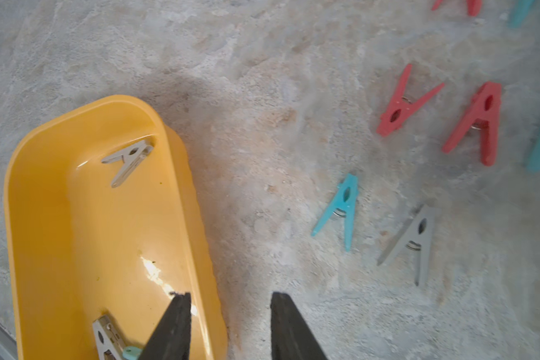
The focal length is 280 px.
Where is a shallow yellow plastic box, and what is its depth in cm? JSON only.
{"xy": [105, 248], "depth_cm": 28.2}
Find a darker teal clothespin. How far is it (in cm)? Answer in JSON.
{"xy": [343, 204], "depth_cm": 22.0}
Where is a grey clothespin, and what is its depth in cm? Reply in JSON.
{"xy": [415, 233], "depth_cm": 20.4}
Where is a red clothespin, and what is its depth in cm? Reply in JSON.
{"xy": [481, 116], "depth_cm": 20.0}
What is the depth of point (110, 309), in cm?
27.2
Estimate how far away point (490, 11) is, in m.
0.217
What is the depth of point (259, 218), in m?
0.248
